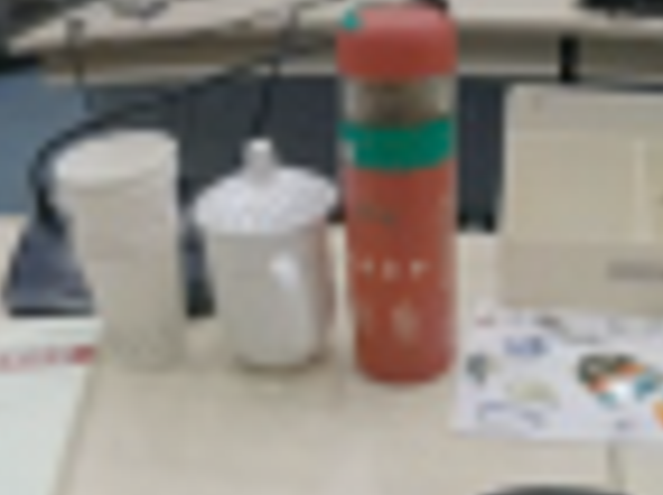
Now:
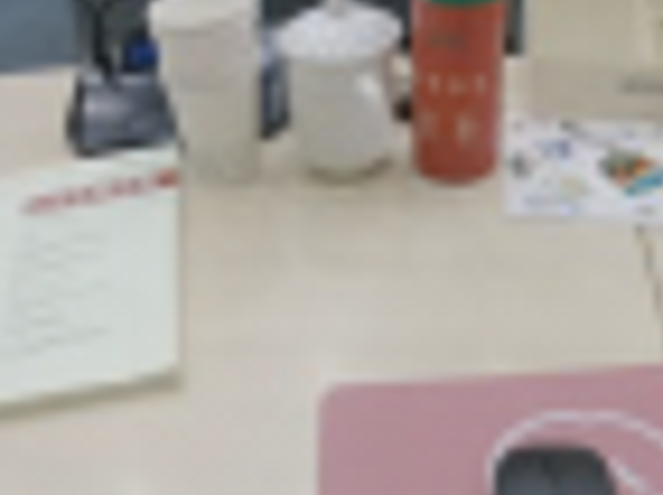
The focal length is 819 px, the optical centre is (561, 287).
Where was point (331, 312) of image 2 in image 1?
out of view
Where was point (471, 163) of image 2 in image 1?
[418, 362]
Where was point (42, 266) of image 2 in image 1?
out of view
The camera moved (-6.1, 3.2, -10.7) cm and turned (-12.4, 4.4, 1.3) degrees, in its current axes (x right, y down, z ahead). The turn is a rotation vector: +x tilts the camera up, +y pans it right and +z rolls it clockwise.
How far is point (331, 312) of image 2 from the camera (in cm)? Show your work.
Match in image 1: out of view, so can't triangulate
Estimated depth ≈ 48.9 cm
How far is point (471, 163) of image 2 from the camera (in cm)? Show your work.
Match in image 1: (418, 362)
Lens distortion: small
With the camera's turn undone = (418, 362) rotated by (12.4, -4.4, -1.3) degrees = (351, 188)
Parallax in x = 351 - 471 = -120 px
Pixels from centre = 351 - 561 = -210 px
Depth = (focal length · move right - pixels from centre · move ahead) / parallax = (819 · (-6.1) - (-210) · (-10.7)) / (-120) = (-4995.9 - 2247) / (-120) = -7242.9 / (-120) = 60.4 cm
